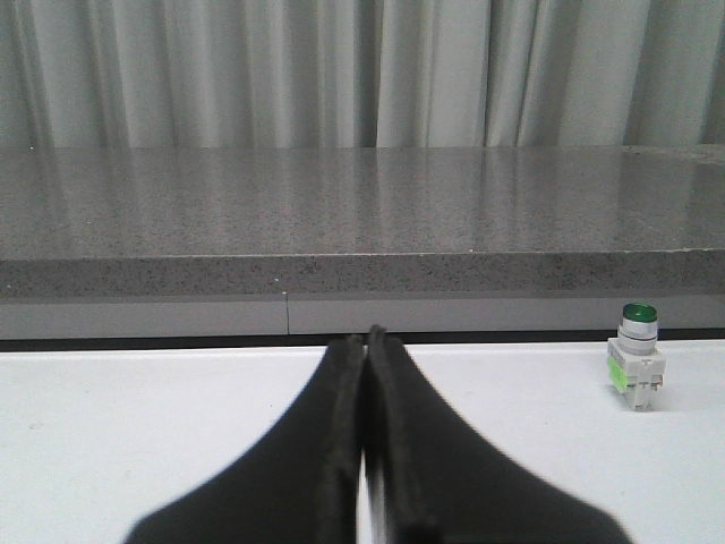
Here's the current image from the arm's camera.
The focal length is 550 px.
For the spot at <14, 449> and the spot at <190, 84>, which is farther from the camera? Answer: spot at <190, 84>
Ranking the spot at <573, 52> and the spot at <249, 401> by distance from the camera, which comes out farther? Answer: spot at <573, 52>
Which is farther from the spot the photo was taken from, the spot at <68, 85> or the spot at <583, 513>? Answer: spot at <68, 85>
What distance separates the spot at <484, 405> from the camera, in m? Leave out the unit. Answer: 0.454
